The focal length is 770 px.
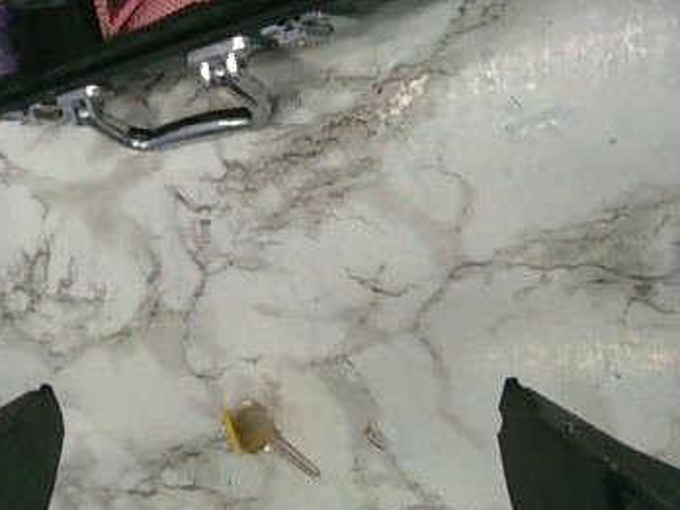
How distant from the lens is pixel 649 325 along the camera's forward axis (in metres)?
0.259

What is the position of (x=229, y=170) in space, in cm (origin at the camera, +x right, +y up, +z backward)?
(-5.2, 3.9, -36.2)

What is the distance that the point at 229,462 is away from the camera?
15.98 inches

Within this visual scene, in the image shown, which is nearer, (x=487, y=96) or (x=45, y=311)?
(x=487, y=96)

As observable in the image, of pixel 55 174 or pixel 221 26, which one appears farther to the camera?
pixel 55 174

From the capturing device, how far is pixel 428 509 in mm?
330

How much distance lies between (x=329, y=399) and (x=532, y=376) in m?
0.103

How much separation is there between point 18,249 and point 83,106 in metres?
0.167

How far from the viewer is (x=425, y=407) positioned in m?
0.321

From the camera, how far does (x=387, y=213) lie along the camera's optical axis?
31.3 cm

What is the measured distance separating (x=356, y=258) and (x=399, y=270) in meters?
0.022

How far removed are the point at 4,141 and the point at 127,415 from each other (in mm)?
187

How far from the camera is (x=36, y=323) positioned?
497 millimetres

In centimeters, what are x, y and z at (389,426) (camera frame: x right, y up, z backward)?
(2.2, -7.6, -33.5)

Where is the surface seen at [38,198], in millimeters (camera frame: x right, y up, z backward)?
(-185, 34, -464)

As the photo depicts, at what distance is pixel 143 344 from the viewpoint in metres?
0.430

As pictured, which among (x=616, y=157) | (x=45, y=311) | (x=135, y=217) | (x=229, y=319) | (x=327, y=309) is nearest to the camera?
(x=616, y=157)

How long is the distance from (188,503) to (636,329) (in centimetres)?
28.3

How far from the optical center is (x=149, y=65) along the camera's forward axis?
32.5cm

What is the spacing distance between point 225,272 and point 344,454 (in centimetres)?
10.5

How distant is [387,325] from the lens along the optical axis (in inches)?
12.79

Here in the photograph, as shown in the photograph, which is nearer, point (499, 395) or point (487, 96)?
point (487, 96)

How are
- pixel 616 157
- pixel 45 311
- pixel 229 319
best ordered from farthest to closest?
1. pixel 45 311
2. pixel 229 319
3. pixel 616 157
